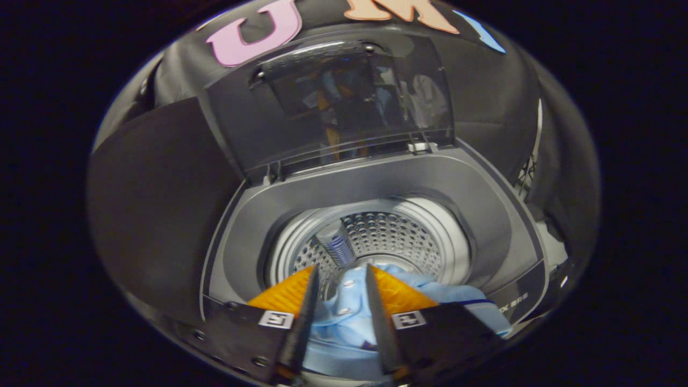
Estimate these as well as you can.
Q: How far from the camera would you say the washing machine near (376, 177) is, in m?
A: It's about 0.235 m away.
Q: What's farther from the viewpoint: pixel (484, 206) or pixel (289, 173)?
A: That would be pixel (289, 173).
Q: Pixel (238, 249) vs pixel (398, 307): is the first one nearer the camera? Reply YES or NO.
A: NO
